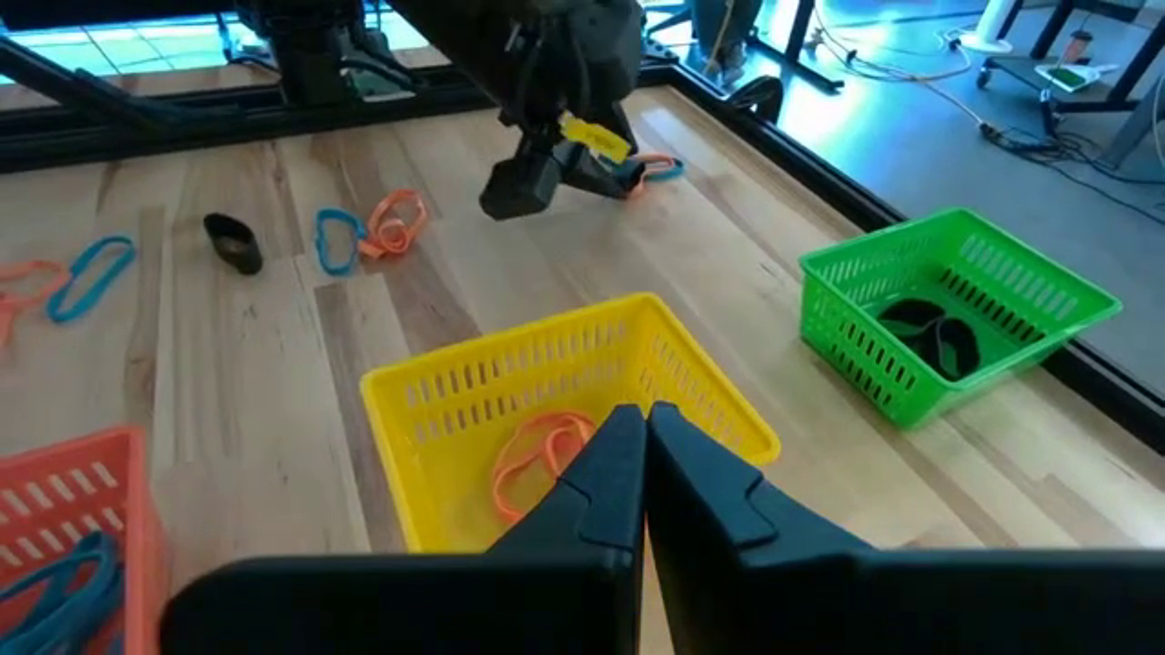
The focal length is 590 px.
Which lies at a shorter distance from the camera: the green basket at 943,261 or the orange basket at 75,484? orange basket
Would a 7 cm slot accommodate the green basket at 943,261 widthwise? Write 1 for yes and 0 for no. 0
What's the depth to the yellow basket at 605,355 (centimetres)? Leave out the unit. 32.0
